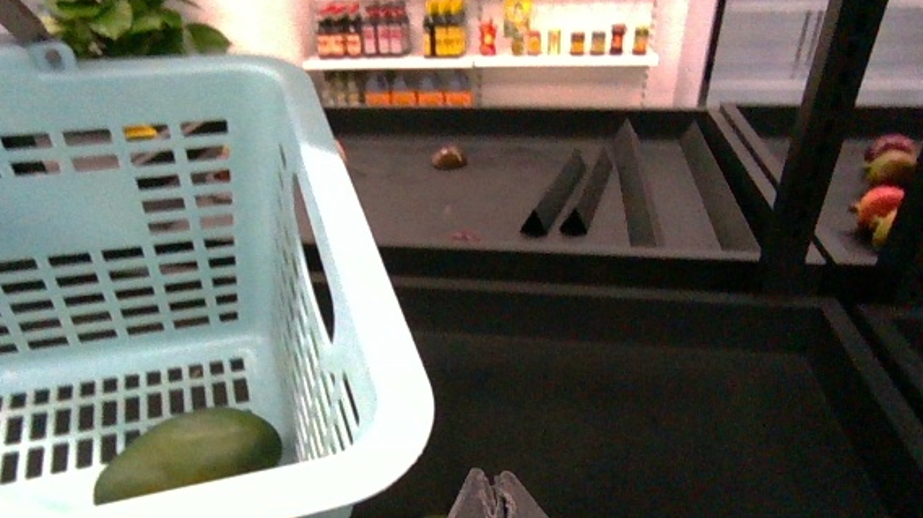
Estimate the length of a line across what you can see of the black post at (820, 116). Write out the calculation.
Actual size: about 4.6 cm
Edges: (800, 110), (845, 124)
Apparent size = sqrt((845 - 800)^2 + (124 - 110)^2) = 47 px
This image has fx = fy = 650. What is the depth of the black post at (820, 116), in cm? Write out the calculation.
Distance = focal length * actual size / apparent size = 650 * 4.6 / 47 = 63.6 cm
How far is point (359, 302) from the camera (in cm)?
22.4
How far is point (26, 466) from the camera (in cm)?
37.6
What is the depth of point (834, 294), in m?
0.838
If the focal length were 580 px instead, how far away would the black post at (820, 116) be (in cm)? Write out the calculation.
Distance = focal length * actual size / apparent size = 580 * 4.6 / 47 = 56.8 cm
